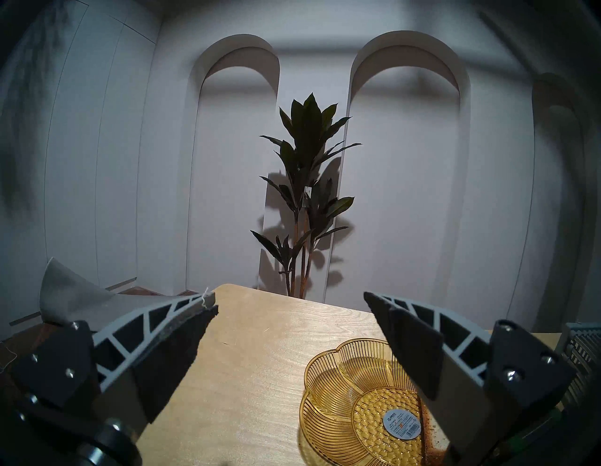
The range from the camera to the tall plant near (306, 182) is 1.3 m.
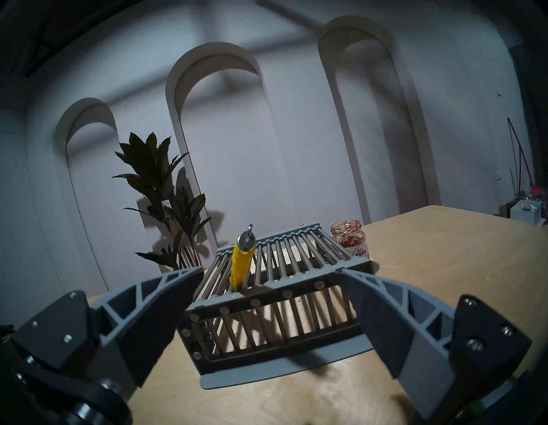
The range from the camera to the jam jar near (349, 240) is 0.3 m.
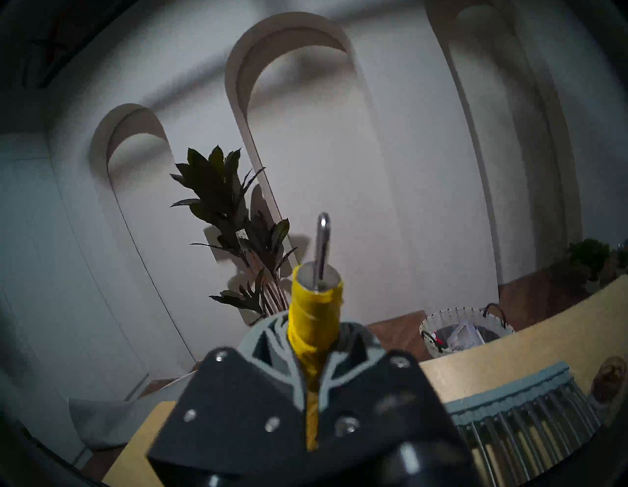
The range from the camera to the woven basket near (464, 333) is 1.1 m.
